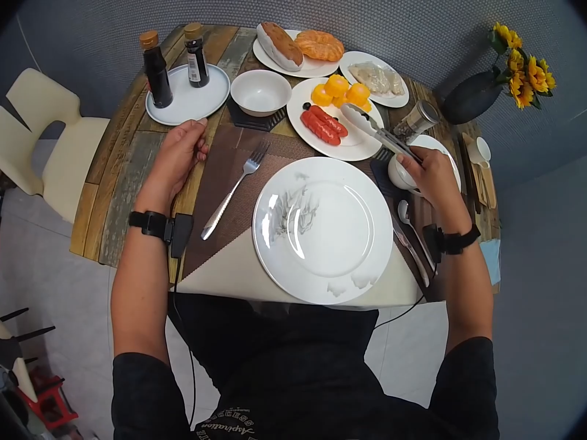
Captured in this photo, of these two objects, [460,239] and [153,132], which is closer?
[460,239]

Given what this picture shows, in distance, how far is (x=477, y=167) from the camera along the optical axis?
56.4cm

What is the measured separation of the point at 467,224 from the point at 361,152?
254 millimetres

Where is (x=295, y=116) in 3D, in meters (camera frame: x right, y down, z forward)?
(0.003, -0.205, 0.416)

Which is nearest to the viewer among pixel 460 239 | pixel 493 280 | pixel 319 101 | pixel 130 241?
pixel 130 241

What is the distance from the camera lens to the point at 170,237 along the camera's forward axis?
300 mm

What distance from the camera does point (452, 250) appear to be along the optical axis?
0.986 ft

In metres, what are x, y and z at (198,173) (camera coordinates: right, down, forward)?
(-0.165, -0.080, 0.367)

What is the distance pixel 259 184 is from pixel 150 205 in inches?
7.19

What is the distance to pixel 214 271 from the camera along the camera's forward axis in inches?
13.19

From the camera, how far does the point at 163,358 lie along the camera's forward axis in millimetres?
255

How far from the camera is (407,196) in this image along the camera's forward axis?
1.477 ft

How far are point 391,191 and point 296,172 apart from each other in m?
0.208

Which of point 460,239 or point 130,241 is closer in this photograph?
point 130,241

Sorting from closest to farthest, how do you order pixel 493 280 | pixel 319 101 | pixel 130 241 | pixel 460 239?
pixel 130 241 → pixel 460 239 → pixel 319 101 → pixel 493 280

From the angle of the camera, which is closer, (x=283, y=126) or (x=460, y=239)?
(x=460, y=239)

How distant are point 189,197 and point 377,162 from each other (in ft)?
1.266

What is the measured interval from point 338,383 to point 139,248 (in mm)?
355

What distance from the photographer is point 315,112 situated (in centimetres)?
41.2

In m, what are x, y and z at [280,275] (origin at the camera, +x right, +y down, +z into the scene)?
(-0.020, 0.088, 0.352)

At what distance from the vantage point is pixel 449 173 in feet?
0.984

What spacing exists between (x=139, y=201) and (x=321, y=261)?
297 millimetres

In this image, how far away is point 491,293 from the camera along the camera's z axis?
0.265m
